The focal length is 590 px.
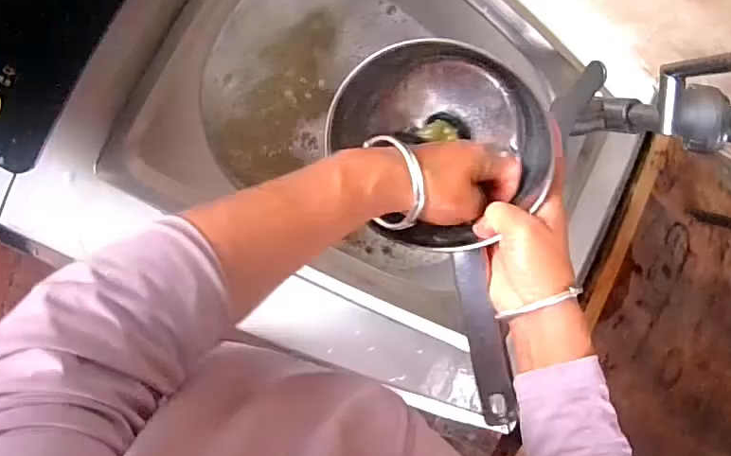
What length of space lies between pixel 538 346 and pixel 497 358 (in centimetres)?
6.2

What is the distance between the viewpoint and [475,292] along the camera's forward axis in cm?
39.8

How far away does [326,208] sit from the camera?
30.8 cm

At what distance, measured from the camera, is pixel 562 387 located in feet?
1.11

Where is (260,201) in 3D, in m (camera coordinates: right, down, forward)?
(-0.052, -0.013, 0.287)

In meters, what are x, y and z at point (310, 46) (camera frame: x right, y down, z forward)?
(-0.062, -0.194, 0.604)

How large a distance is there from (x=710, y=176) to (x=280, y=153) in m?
0.67

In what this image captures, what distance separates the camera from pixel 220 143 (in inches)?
22.82

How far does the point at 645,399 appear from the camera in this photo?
0.82 metres

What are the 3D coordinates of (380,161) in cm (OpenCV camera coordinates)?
(0.8, -3.8, 33.7)

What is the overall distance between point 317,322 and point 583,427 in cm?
29.8

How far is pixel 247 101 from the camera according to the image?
1.903ft

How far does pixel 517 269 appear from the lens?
1.181 ft

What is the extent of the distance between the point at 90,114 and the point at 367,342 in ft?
1.15

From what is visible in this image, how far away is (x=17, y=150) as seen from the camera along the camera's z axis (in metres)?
0.36

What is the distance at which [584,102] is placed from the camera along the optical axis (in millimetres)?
549
